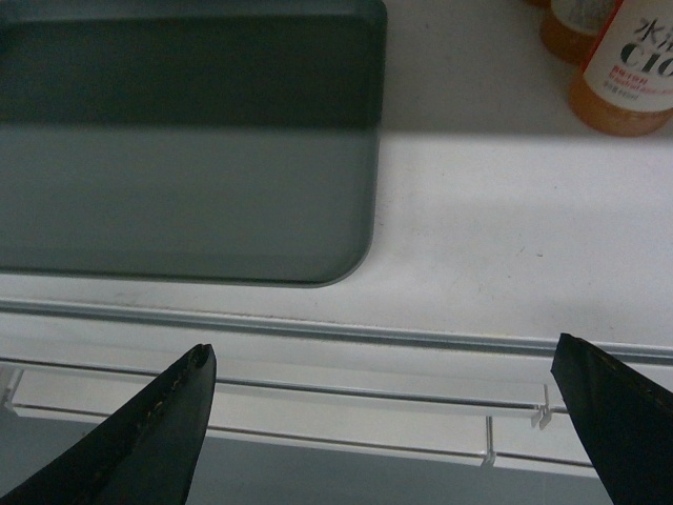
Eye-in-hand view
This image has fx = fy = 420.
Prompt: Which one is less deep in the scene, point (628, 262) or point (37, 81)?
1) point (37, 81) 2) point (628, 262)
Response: 2

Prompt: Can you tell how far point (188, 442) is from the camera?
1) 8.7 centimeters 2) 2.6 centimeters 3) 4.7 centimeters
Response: 1

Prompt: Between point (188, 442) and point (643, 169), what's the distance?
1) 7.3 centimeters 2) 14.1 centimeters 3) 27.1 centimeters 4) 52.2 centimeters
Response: 3

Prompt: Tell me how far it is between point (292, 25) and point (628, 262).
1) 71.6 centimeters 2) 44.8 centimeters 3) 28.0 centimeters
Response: 3

